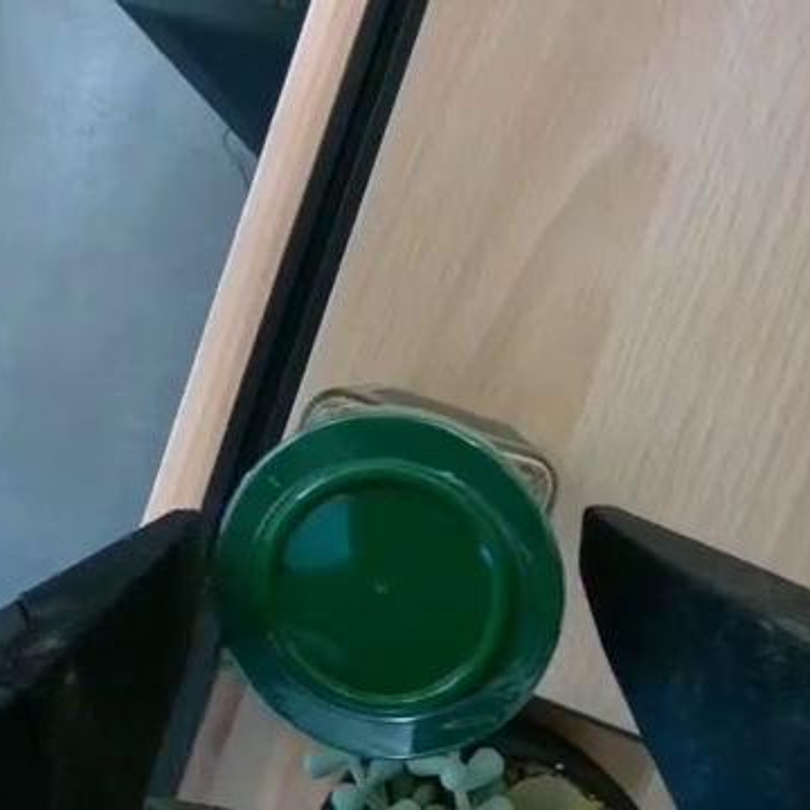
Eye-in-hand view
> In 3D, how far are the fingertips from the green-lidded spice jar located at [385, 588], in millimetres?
about 21 millimetres
